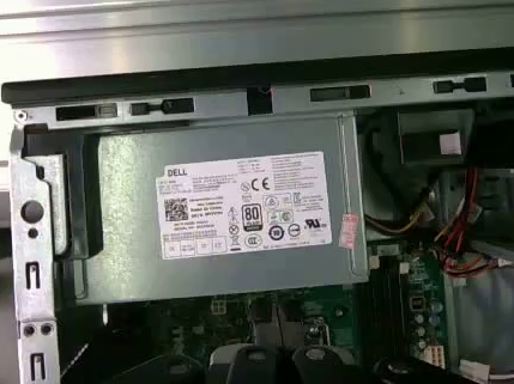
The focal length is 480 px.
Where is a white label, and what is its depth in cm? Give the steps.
Pixel: (251, 203)
Edges: (158, 214), (327, 197)
Apparent span = sqrt((327 - 158)**2 + (214 - 197)**2) = 170 px
Real span ~ 7.7 cm
Distance = focal length * real span / apparent span = 480 * 7.7 / 170 = 21.7 cm
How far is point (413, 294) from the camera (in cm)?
35.2
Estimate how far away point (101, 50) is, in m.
0.38
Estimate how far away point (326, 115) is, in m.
0.22
